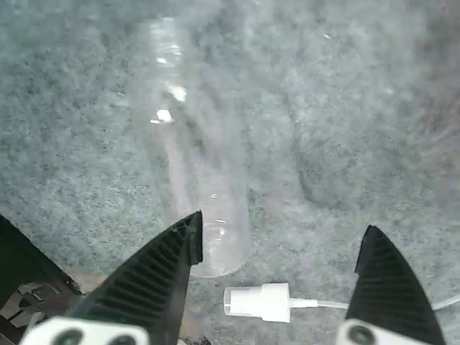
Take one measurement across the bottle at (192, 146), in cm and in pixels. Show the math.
True size ≈ 4.8 cm
Endpoints: (151, 158), (239, 133)
Size in pixels = sqrt((239 - 151)^2 + (158 - 133)^2) = 91 px
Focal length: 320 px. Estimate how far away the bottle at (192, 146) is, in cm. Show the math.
Distance from the camera = focal length * true size / size in pixels = 320 * 4.8 / 91 = 16.9 cm
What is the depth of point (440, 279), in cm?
20.5
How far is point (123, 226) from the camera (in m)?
0.193
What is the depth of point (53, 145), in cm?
16.7
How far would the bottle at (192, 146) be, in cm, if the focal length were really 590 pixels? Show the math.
Distance from the camera = focal length * true size / size in pixels = 590 * 4.8 / 91 = 31.1 cm
